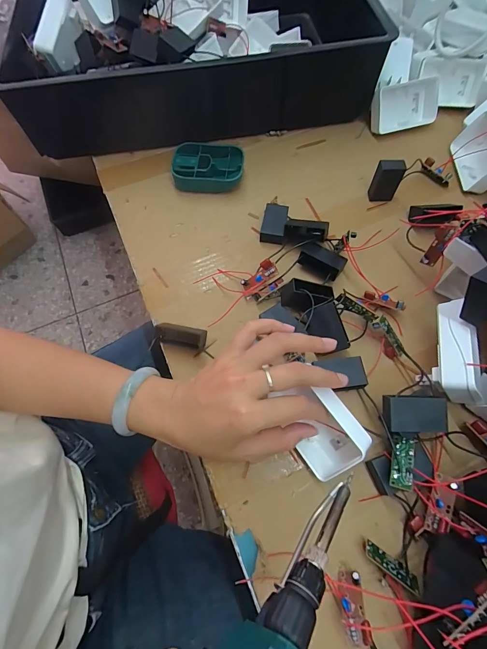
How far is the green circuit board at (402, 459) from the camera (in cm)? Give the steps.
Opposite edges: (404, 436), (400, 490)
Real size: about 4.4 cm
Apparent size = sqrt((404 - 400)^2 + (490 - 436)^2) = 54 px
Focal length: about 320 px
Depth = focal length * real size / apparent size = 320 * 4.4 / 54 = 26.1 cm
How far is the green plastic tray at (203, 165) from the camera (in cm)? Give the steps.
Opposite edges: (171, 168), (243, 168)
Real size: about 9.7 cm
Apparent size = 243 - 171 = 72 px
Depth = focal length * real size / apparent size = 320 * 9.7 / 72 = 43.1 cm
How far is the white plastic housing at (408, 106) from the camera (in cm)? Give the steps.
Opposite edges: (370, 113), (438, 99)
Real size: about 9.8 cm
Apparent size = sqrt((438 - 370)^2 + (113 - 99)^2) = 69 px
Depth = focal length * real size / apparent size = 320 * 9.8 / 69 = 45.4 cm
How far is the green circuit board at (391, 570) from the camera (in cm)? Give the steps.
Opposite edges: (363, 545), (419, 588)
Real size: about 5.5 cm
Apparent size = sqrt((419 - 363)^2 + (588 - 545)^2) = 71 px
Depth = focal length * real size / apparent size = 320 * 5.5 / 71 = 24.8 cm
